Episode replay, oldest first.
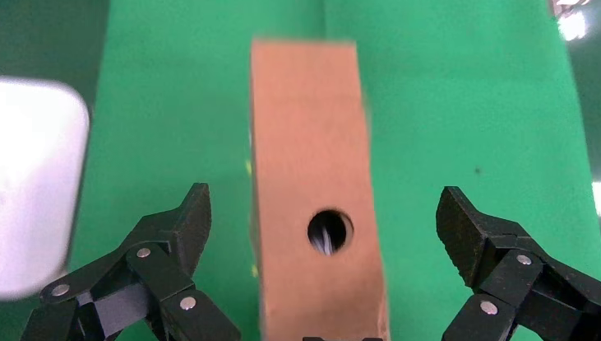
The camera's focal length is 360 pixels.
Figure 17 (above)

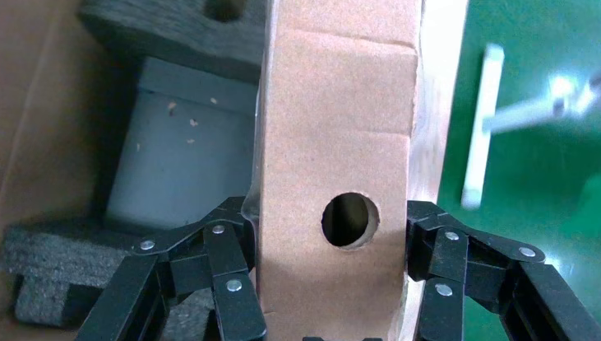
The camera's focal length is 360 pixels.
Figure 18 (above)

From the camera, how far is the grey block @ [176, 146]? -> approximately 18.0 in
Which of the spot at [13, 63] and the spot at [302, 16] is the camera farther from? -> the spot at [13, 63]
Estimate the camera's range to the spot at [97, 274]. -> approximately 15.0 in
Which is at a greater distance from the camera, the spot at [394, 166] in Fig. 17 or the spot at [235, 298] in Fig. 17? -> the spot at [394, 166] in Fig. 17
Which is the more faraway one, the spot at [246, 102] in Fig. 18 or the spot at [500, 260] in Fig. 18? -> the spot at [246, 102] in Fig. 18
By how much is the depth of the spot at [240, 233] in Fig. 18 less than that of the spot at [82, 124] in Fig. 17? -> 11.6 in
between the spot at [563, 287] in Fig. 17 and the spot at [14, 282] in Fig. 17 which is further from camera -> the spot at [14, 282] in Fig. 17
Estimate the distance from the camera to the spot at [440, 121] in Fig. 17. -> approximately 17.3 in
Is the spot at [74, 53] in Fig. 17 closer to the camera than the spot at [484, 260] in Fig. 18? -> no
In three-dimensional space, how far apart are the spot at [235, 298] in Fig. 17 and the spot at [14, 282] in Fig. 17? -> approximately 9.2 in
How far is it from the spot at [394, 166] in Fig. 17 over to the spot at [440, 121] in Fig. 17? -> approximately 3.3 in
